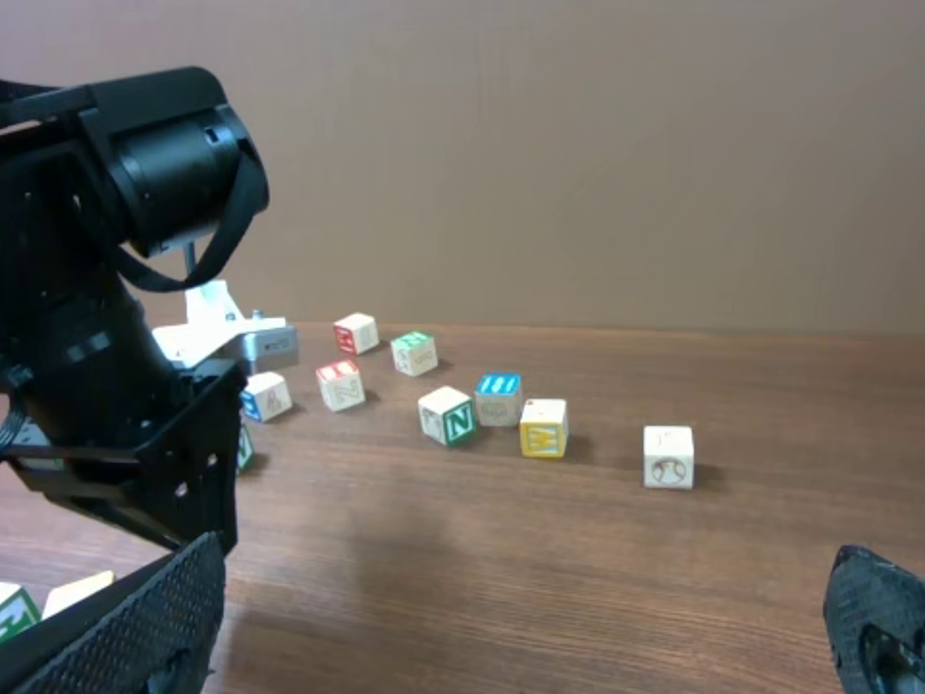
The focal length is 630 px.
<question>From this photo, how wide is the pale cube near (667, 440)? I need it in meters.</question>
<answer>around 0.030 meters</answer>
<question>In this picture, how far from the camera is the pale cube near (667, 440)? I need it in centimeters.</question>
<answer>around 39.8 centimeters</answer>
